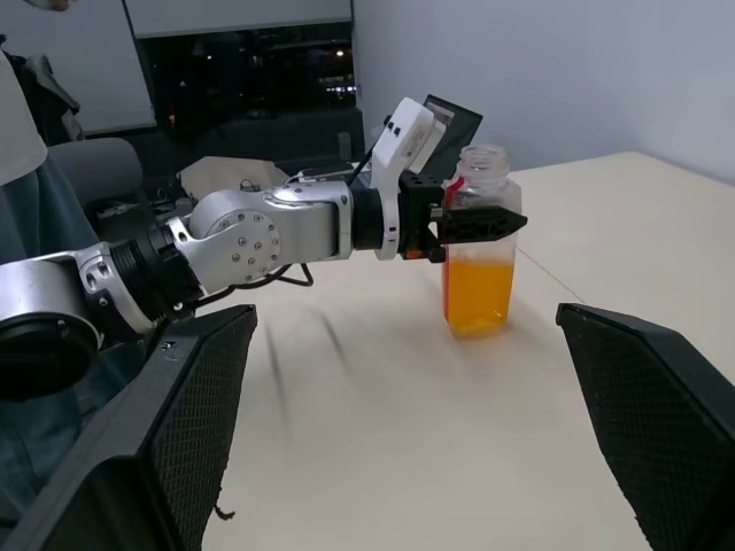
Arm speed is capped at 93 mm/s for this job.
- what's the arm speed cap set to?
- 93 mm/s
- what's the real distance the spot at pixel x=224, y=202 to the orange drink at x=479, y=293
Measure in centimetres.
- 22.2 cm
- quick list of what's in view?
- A robot arm, a clear bottle of orange liquid, a white table, black gripper fingers, a person at the left edge and a dark window.
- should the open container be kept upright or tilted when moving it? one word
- Upright
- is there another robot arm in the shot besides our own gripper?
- Yes, a silver and black arm reaches in from the left.
